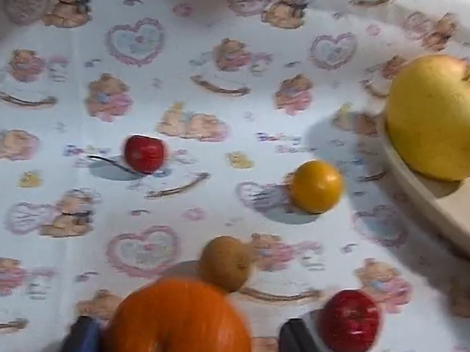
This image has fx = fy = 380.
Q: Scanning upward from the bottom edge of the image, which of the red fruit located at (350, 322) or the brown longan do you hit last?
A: the brown longan
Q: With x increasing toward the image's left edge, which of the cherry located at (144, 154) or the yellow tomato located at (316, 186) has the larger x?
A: the cherry
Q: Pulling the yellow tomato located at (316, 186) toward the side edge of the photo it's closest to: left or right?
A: right
